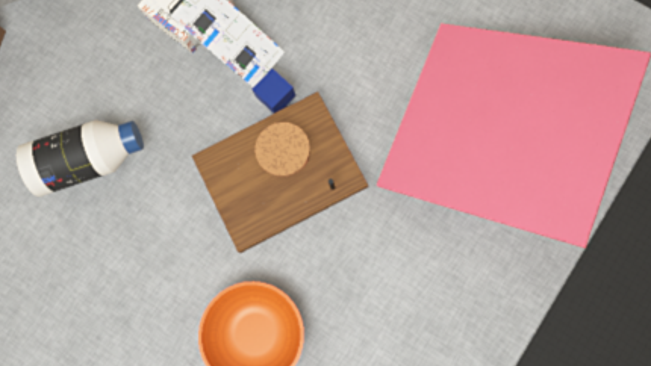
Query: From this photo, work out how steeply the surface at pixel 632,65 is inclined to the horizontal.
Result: approximately 26 degrees
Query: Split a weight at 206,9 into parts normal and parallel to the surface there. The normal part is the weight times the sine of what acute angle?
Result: approximately 65 degrees
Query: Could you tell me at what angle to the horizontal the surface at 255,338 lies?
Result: approximately 0 degrees
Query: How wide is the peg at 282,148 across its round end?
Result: approximately 5.2 cm
